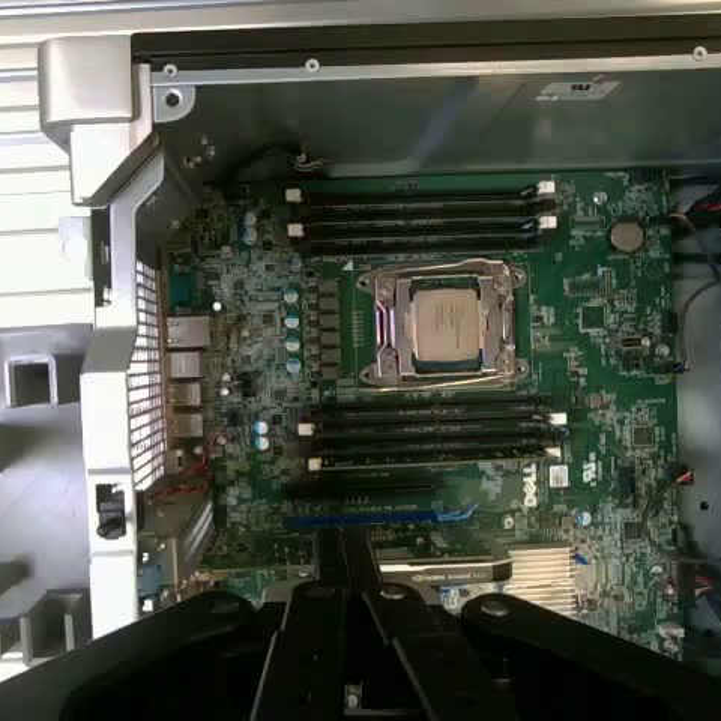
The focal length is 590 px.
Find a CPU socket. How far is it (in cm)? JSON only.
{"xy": [443, 314], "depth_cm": 35.0}
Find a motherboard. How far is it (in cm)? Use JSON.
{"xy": [427, 361], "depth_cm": 35.2}
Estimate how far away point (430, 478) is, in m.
0.358
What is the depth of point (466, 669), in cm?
7.9
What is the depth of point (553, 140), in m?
0.304
